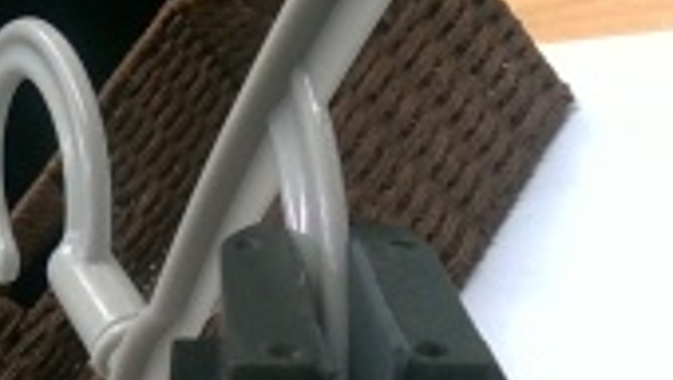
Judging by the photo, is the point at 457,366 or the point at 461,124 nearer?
the point at 457,366

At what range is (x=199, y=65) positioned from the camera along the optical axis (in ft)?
1.968

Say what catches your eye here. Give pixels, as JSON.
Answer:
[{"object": "hanger", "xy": [298, 37]}]

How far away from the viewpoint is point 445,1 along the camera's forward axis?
39.6cm

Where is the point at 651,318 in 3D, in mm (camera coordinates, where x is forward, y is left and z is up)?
(330, -115, -48)

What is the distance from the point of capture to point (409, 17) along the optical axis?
38.2cm

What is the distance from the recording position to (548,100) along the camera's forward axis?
43.0 cm

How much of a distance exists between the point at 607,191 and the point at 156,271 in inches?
12.12

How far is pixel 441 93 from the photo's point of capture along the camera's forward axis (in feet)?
1.288

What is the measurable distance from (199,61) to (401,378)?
543 millimetres

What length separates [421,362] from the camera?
0.077m

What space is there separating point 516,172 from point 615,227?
6.1cm

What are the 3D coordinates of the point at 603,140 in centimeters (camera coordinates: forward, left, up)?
(41.3, -12.0, 2.2)

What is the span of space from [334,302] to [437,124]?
30.0 cm

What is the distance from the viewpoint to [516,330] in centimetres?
36.4

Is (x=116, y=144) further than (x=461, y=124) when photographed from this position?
Yes

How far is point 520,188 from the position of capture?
0.421 metres
